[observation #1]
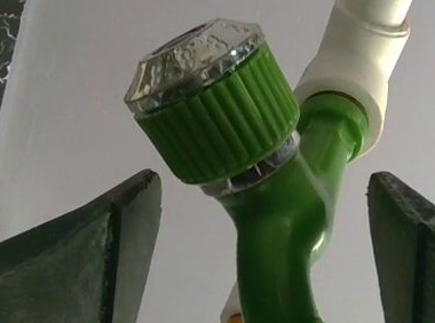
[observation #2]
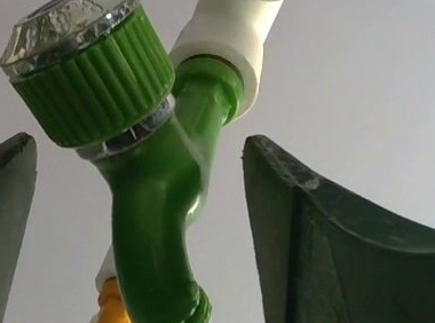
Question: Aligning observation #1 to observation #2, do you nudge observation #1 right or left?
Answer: left

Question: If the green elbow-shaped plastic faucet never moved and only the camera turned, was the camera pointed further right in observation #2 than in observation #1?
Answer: yes

